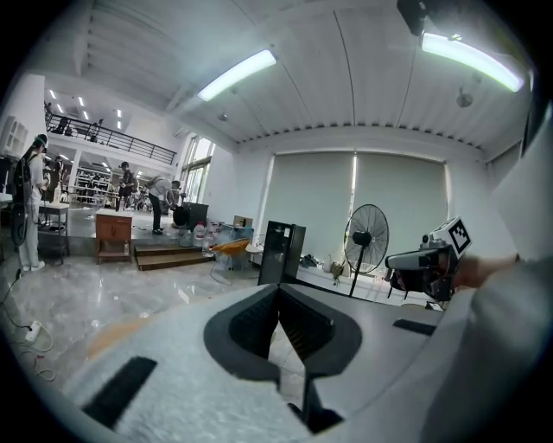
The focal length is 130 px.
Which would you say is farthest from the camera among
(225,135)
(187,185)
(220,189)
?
(187,185)

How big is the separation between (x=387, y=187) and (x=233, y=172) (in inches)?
136.66

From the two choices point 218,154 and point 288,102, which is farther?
point 218,154

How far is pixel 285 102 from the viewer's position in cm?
164.6

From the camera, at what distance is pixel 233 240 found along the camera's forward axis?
7.509ft

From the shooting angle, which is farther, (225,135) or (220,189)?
(220,189)

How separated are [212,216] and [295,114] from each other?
3233mm

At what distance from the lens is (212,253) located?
8.370 feet

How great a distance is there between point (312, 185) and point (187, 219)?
9.903 feet

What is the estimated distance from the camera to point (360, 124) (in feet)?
5.618

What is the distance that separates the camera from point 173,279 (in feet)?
4.873

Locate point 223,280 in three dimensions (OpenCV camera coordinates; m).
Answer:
(-0.841, 0.958, 1.879)

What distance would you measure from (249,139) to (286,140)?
1.116 metres

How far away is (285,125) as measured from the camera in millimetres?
2239

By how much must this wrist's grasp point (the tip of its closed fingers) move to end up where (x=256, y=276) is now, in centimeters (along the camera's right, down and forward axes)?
(-37.9, 97.8, 216.7)

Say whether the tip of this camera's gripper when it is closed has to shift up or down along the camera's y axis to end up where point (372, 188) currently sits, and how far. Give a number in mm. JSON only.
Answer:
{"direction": "up", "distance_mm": 612}

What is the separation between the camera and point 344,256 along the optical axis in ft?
6.763

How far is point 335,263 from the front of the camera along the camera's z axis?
1962 mm

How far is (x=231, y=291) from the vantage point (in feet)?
5.401

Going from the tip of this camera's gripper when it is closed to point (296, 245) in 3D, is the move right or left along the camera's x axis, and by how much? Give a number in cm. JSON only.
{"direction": "right", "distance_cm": 26.0}

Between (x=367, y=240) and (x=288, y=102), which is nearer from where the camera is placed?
(x=367, y=240)

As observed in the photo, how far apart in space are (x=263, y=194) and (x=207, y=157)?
354.9cm

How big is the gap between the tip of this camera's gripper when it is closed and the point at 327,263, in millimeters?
2157

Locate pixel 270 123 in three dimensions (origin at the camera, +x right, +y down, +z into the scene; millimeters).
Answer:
(-109, -1934, 2237)

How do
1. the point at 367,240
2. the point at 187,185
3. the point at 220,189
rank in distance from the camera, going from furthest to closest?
the point at 187,185
the point at 220,189
the point at 367,240

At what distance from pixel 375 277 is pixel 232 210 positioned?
3.288 m

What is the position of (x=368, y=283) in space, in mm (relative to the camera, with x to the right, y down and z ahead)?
(1413, 965, 1640)
